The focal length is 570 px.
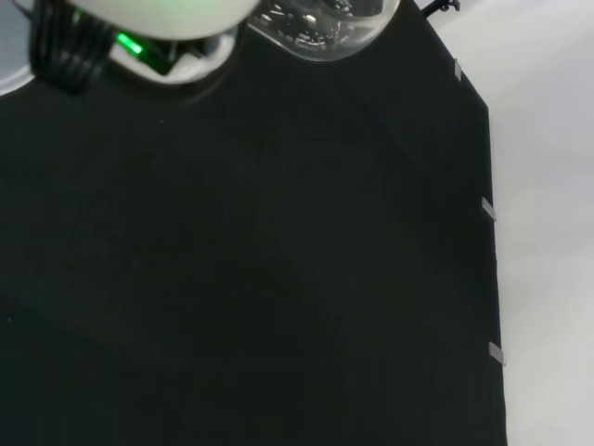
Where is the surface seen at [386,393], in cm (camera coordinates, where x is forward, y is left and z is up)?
(55.6, -8.5, -16.6)

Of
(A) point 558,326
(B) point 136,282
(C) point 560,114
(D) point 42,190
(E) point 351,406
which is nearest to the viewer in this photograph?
(D) point 42,190

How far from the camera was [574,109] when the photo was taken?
896mm

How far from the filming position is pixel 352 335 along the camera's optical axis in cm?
54.1

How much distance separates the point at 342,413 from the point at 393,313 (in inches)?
5.78

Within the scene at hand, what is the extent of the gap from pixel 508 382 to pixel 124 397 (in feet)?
1.885

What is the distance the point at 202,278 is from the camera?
42.0 centimetres

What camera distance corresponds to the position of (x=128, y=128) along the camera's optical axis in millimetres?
407

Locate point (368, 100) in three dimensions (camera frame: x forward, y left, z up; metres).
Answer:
(0.709, -0.085, 0.154)

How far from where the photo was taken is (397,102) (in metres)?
0.776

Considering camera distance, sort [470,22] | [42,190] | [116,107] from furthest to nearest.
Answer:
[470,22] → [116,107] → [42,190]

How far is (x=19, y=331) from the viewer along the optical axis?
0.311 metres

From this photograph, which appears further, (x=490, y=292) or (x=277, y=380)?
(x=490, y=292)

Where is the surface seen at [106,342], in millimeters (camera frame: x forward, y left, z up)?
(348, 118, -72)

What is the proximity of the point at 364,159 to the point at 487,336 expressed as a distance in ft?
1.020

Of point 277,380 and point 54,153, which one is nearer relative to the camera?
point 54,153

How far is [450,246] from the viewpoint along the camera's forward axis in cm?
77.0

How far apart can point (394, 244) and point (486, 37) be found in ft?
2.178

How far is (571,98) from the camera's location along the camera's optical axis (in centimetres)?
91.0

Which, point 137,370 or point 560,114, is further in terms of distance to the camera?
point 560,114

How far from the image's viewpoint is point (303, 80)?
1.989 ft

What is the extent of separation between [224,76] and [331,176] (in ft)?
0.517

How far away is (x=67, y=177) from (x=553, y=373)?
62.4 centimetres
